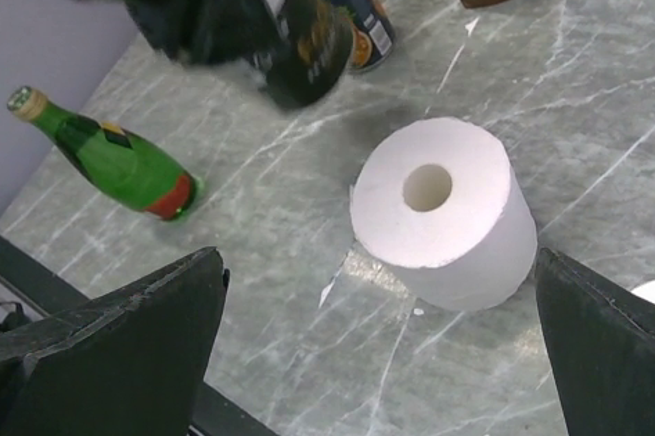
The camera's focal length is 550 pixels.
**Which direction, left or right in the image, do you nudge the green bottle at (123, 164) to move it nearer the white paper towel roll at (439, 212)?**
right

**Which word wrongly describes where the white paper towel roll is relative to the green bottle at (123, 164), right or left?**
left

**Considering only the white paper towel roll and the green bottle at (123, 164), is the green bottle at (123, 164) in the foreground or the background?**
the background

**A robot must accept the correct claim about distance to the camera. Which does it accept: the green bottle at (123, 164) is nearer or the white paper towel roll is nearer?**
the white paper towel roll is nearer

